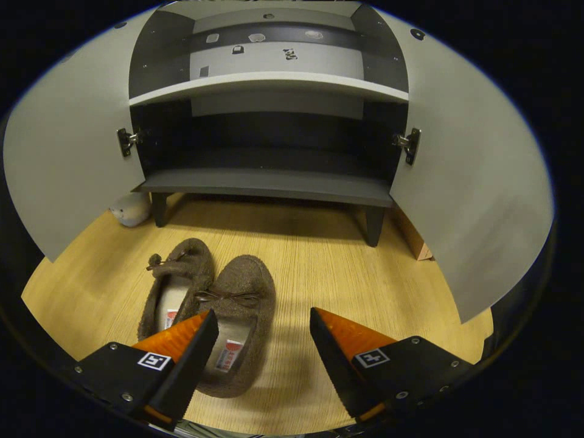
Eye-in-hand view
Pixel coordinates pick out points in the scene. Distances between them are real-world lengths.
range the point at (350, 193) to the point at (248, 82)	25.5 centimeters
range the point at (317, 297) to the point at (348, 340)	19.1 centimeters
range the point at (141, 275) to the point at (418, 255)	55.6 centimeters
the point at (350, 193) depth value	30.6 centimeters
